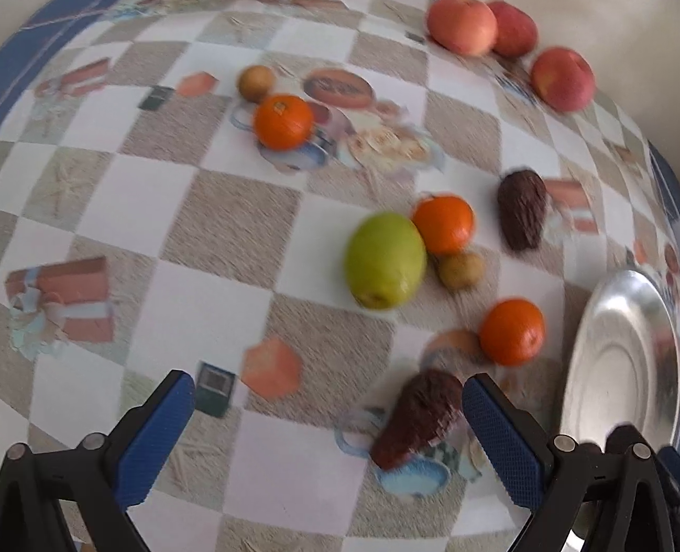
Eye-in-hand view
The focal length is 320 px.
What's the range from the camera to pixel (269, 463)?
[A] 0.056 meters
[B] 0.089 meters
[C] 0.140 meters
Answer: C
What's the z-distance of pixel (427, 351) from the camera?
[A] 0.260 meters
[B] 0.173 meters
Answer: B
Q: distance between pixel (361, 397) and the green fruit @ (384, 259)?
[A] 0.641 meters
[B] 0.150 meters
[C] 0.310 meters
[D] 0.073 meters
Answer: D
Find the depth of the brown fruit @ (418, 415).
[A] 0.136 meters
[B] 0.046 meters
[C] 0.080 meters
[D] 0.027 meters
Answer: A
Estimate the distance between the camera and the green fruit @ (384, 259).
[A] 0.142 meters
[B] 0.088 meters
[C] 0.229 meters
Answer: A
In terms of distance from the camera, does pixel (361, 397) exceed pixel (241, 168)?
[A] No
[B] Yes
Answer: A
Guess how far pixel (283, 453) is from the lens.
[A] 0.295 meters
[B] 0.143 meters
Answer: B
